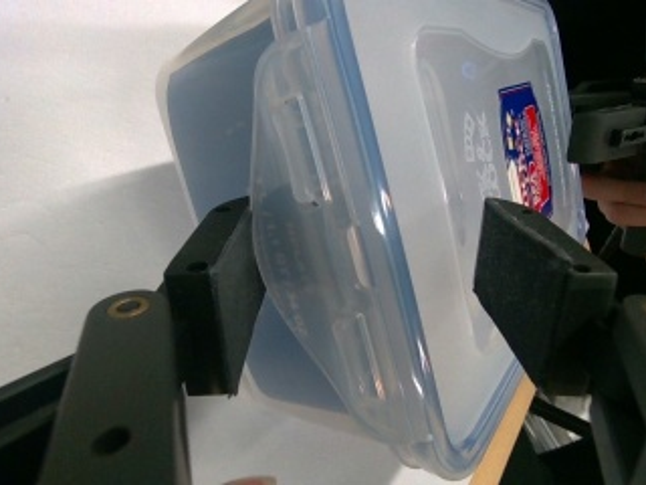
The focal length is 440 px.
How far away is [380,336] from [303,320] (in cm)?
1.8

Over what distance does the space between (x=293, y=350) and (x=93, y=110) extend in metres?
0.10

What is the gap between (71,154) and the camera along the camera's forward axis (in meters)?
0.14

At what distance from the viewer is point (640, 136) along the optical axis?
0.657ft

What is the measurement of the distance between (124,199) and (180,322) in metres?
0.08

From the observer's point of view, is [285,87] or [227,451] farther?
[227,451]

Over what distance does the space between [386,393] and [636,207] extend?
0.27 meters

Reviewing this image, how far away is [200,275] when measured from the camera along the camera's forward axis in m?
0.07

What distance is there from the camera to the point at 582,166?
285 millimetres

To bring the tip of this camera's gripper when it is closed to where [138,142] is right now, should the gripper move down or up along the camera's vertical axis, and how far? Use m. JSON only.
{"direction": "up", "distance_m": 0.030}

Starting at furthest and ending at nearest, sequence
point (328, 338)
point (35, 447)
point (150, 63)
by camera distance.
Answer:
point (150, 63) > point (328, 338) > point (35, 447)

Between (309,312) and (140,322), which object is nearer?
(140,322)

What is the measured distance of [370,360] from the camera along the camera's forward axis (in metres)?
0.09

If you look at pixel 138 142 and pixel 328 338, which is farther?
pixel 138 142

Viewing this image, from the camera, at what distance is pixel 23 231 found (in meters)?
0.12

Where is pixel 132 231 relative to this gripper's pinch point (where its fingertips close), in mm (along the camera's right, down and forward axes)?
(-69, 1, 33)

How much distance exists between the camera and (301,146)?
0.272 feet

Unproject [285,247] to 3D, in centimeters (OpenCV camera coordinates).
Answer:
(-0.8, 0.1, 9.3)

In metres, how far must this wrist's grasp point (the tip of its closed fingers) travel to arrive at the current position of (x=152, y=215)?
0.08

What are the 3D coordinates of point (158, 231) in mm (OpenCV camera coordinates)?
(-54, -4, 146)

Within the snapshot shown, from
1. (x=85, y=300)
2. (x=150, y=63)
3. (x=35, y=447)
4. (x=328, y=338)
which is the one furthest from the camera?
(x=150, y=63)

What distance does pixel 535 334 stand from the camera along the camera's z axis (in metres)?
0.08

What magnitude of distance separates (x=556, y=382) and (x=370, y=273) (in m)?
0.04

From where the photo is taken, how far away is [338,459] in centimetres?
15.5

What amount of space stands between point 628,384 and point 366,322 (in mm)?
45

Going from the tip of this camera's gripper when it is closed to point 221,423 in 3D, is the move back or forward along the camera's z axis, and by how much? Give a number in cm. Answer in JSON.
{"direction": "forward", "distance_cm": 2.7}

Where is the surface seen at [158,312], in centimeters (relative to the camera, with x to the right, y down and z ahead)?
(-2.6, 1.1, 7.1)
